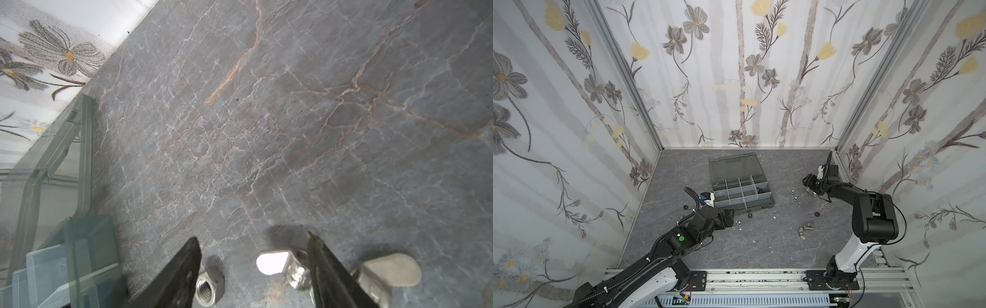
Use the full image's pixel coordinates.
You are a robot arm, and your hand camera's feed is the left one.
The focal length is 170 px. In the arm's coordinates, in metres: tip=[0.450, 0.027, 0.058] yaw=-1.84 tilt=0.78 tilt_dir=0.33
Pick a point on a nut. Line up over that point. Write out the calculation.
Nut: at (277, 262)
Going straight down, the gripper lands at: (280, 225)
Offset right in the image ≈ 0.002 m
Offset up in the image ≈ -0.019 m
Image right, in the arm's axes = (cos(yaw), sin(yaw)) = (cos(-1.84), sin(-1.84)) = (-0.266, -0.964)
Image up, in the arm's axes = (-sin(yaw), cos(yaw)) = (0.964, -0.266)
Move = offset right · image right + offset up · image up = 0.002 · (-0.266, -0.964) + (-0.019) · (0.964, -0.266) = (-0.019, 0.003) m
New position = tip + move = (0.450, 0.027) + (-0.019, 0.003) = (0.431, 0.030) m
Distance to move = √((-0.019)² + 0.003²) = 0.019 m
Lined up before moving (within 0.02 m)? 0.019 < 0.02, so yes
